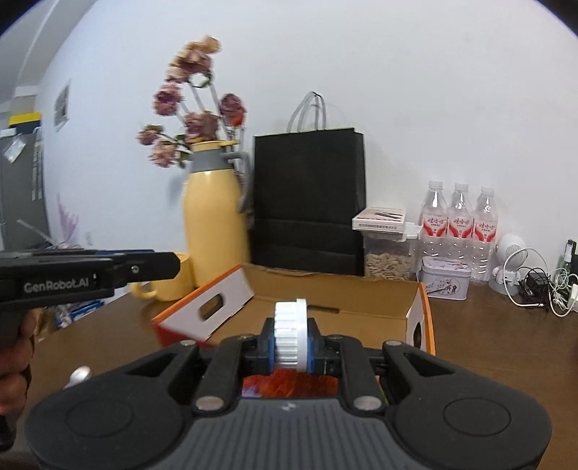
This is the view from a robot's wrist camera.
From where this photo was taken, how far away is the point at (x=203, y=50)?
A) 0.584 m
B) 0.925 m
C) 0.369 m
C)
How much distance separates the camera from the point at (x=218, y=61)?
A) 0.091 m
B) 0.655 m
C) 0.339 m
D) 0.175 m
B)
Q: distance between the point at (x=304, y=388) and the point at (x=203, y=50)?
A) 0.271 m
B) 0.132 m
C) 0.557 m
C)
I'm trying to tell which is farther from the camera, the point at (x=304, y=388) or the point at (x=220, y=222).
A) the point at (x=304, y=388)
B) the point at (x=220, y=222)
B)
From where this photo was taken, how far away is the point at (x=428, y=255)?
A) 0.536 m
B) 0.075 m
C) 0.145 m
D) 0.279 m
A)
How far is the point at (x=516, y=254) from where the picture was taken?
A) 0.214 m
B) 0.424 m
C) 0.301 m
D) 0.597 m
B)
